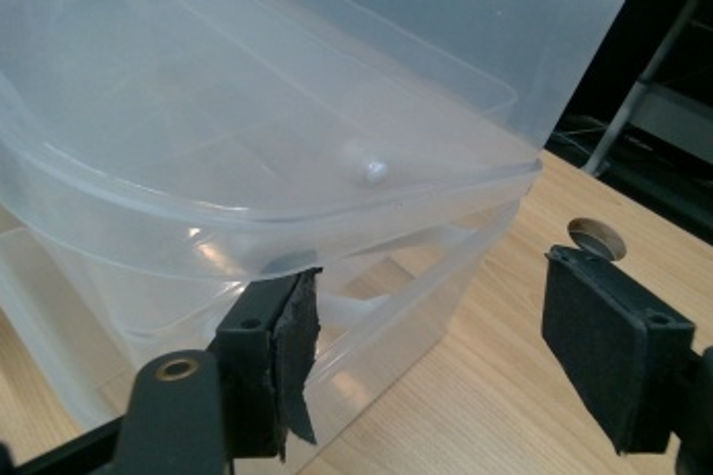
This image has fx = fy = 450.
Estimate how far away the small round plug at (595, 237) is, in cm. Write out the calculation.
True size: about 4.8 cm
Endpoints: (570, 224), (625, 252)
Size in the image = sqrt((625 - 570)^2 + (252 - 224)^2) = 62 px
Depth = focal length * true size / size in the image = 450 * 4.8 / 62 = 34.8 cm
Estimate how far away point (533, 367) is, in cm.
26.4
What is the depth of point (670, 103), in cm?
138.8
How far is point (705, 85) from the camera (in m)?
1.484
